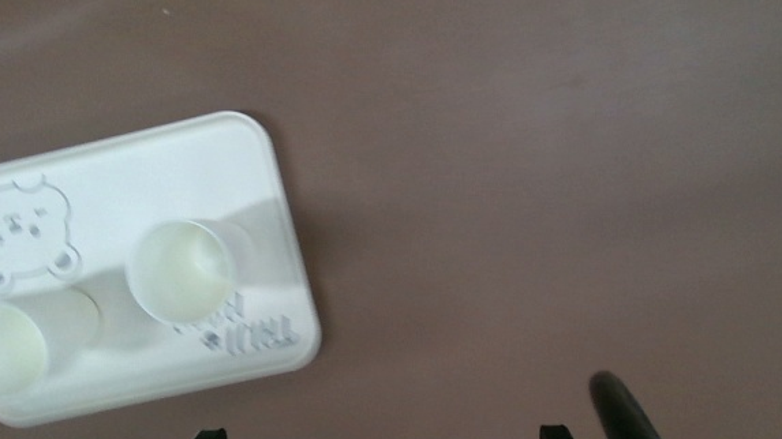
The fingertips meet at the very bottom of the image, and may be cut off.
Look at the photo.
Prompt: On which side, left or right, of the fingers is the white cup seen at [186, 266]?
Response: Left.

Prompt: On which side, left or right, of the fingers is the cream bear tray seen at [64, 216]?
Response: Left.

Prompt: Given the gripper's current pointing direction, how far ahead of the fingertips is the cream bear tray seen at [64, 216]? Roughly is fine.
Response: About 29 cm.

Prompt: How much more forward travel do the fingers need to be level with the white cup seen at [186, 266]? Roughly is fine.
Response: About 28 cm.

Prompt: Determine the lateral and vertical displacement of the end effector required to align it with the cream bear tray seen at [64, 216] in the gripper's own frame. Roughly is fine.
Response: Left by 29 cm / up by 5 cm.

